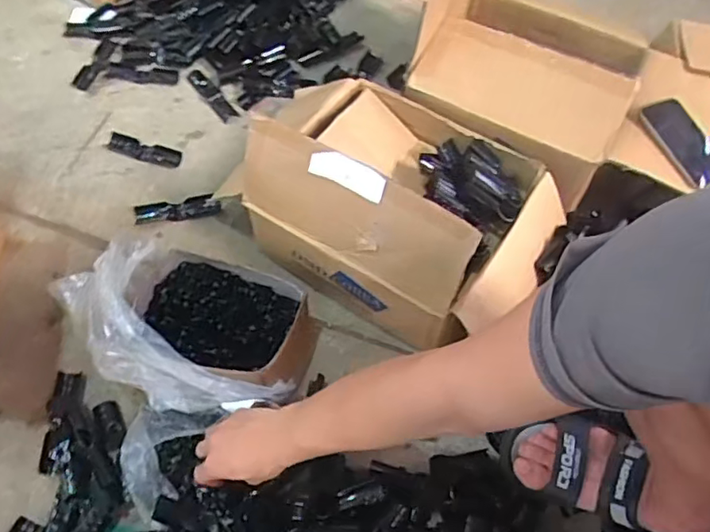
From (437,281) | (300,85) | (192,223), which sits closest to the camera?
(437,281)

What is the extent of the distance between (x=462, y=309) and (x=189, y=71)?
2.164ft

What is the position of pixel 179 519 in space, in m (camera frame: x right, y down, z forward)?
(-0.203, 0.294, 0.676)

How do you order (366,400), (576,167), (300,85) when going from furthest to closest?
(300,85) → (576,167) → (366,400)

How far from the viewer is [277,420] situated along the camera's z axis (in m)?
0.61

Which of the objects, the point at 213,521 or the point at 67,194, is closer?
the point at 213,521

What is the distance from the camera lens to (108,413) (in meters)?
0.74

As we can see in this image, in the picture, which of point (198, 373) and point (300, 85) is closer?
point (198, 373)

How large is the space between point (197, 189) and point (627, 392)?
713 mm

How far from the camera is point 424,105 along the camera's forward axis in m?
0.87

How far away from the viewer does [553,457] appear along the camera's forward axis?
678mm

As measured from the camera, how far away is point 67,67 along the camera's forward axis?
3.426 ft

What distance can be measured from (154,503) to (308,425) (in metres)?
0.27

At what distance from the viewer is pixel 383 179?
0.63 meters

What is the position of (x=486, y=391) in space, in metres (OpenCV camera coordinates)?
(0.095, 0.091, 0.423)

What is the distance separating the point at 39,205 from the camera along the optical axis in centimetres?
90.8

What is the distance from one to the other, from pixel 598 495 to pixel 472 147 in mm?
475

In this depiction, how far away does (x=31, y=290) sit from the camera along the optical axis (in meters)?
0.84

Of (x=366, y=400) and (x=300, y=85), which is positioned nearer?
(x=366, y=400)

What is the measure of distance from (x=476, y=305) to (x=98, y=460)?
487 millimetres

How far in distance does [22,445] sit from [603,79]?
36.94 inches

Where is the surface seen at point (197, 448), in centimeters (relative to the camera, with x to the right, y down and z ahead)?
(-18.4, 21.3, 68.1)

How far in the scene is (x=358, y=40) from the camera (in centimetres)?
109.8
